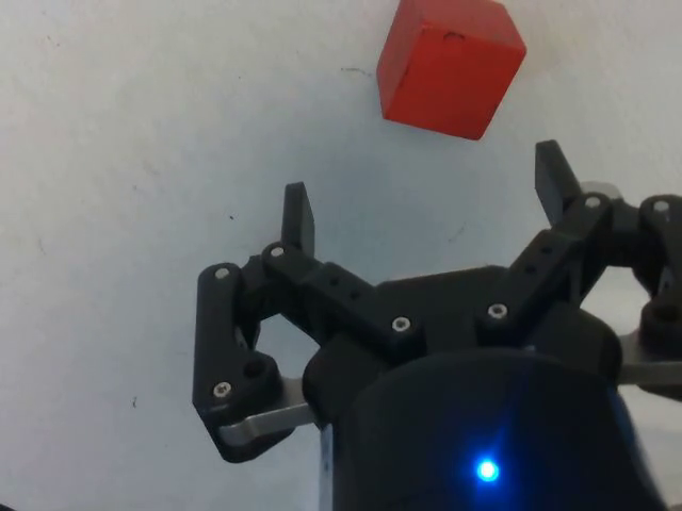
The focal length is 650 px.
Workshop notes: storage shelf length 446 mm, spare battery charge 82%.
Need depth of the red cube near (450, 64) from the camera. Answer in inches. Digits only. 11.1
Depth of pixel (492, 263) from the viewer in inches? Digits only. 17.2
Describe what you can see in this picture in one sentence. My black two-fingered gripper is open over a pale surface, with a red block lying just beyond its fingertips.
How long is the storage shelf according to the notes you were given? The storage shelf is 446 mm long.
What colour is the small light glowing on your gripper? The light on my gripper is blue.
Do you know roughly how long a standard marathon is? About 42.2 kilometres
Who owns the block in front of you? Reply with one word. Unknown
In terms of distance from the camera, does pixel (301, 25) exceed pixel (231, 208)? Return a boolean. false
